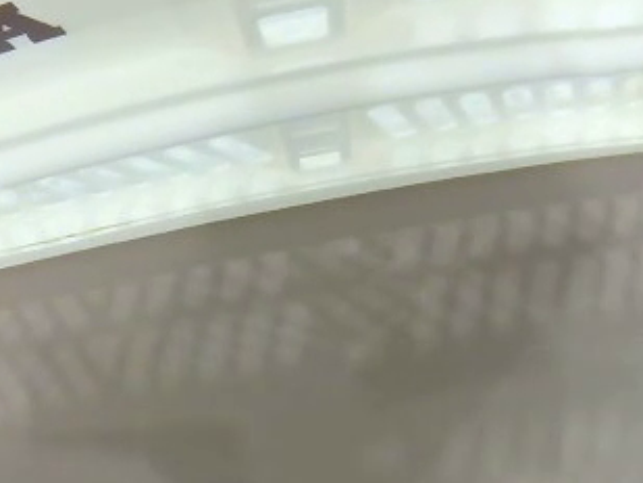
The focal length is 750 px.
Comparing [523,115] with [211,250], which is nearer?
[523,115]

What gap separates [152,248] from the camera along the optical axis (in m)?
0.219

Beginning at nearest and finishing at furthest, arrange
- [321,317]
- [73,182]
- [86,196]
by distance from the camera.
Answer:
[73,182]
[86,196]
[321,317]

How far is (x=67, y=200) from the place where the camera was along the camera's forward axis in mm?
193

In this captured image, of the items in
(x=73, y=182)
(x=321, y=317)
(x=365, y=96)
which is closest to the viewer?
(x=365, y=96)

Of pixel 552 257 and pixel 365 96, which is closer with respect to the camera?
pixel 365 96

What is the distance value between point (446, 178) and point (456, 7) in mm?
100

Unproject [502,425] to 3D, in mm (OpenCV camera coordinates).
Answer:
(52, 51, 207)

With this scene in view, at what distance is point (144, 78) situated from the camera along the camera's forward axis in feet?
0.403

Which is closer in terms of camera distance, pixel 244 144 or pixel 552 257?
pixel 244 144

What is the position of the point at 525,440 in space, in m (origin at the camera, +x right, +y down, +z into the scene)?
(0.059, 0.055, 0.206)

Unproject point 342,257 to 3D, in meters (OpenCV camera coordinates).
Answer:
(0.006, 0.004, 0.217)

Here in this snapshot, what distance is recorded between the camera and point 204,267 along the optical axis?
0.218 m

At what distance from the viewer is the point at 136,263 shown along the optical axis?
0.718 feet

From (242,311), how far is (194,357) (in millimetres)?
19

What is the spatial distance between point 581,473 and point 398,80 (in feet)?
0.442

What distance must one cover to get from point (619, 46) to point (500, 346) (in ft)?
0.345

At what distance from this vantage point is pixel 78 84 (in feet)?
0.399

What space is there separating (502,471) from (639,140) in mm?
104

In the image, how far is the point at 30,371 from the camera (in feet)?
0.705

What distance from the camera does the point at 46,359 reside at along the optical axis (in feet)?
0.706

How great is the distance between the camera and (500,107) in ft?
0.570

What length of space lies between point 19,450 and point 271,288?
9.2 cm
